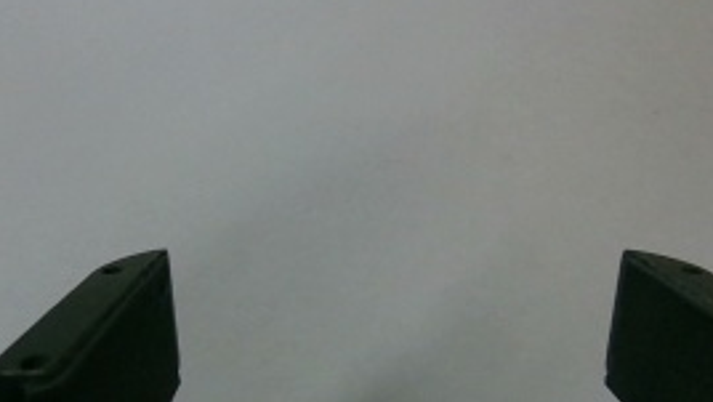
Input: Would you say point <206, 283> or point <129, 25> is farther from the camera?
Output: That would be point <129, 25>.
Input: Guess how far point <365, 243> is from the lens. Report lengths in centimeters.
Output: The camera is 17.1 cm from point <365, 243>.
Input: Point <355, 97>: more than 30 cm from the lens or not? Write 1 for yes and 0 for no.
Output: 0
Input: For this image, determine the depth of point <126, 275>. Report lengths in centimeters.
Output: That's 8.6 cm.
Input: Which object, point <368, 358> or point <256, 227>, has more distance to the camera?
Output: Point <256, 227> lies farther out.
